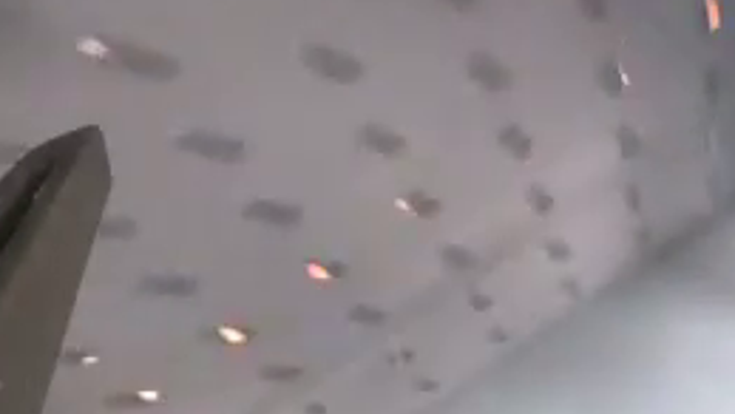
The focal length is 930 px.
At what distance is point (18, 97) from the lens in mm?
135

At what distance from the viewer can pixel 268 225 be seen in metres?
0.180

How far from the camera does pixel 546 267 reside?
24.3cm

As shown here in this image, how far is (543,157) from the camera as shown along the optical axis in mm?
207

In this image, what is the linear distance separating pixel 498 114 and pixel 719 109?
2.83 inches

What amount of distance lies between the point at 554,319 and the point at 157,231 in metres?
0.137

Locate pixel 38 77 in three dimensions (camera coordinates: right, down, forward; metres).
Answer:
(-0.047, -0.018, 0.133)

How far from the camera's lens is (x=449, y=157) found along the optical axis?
0.192 metres

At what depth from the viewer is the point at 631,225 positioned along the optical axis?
0.815 ft

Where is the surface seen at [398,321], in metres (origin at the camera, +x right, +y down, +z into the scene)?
(0.008, 0.028, 0.227)

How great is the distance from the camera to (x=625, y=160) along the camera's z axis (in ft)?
0.734

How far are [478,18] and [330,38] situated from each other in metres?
0.029

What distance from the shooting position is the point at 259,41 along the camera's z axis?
14.7 cm

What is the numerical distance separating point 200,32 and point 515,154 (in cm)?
8.5

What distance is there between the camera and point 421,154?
0.611 feet

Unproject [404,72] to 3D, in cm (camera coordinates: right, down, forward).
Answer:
(0.7, -2.4, 16.8)

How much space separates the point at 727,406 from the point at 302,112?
0.153 meters
